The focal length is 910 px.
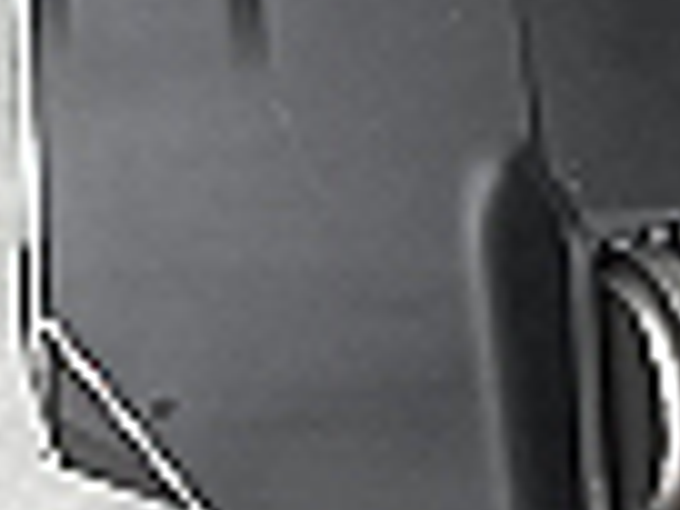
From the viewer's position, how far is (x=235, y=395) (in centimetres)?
40.3

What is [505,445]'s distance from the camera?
1.317 ft

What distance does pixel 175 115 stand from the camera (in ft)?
1.355

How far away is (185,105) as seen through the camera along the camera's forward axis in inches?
16.28

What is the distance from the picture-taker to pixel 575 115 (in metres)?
0.467

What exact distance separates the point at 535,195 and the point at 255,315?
13.7 cm

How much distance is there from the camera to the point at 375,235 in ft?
1.360

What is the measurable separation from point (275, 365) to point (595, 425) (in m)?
0.141

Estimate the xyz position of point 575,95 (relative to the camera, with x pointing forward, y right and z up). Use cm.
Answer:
(46.9, 12.5, 8.5)

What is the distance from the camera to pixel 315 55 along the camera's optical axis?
42.2 centimetres

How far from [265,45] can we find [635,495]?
25.6 cm

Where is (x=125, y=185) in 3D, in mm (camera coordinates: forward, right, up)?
(409, -93, 31)

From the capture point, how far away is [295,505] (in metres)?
0.398

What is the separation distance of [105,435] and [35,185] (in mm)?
115

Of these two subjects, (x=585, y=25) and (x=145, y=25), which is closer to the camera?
(x=145, y=25)

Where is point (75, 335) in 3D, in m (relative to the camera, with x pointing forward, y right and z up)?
(0.404, -0.112, -0.034)

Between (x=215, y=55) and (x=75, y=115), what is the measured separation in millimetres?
66

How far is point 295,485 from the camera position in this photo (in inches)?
15.71

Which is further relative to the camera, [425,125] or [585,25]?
[585,25]

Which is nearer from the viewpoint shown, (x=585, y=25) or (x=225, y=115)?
(x=225, y=115)

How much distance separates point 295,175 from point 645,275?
0.161m
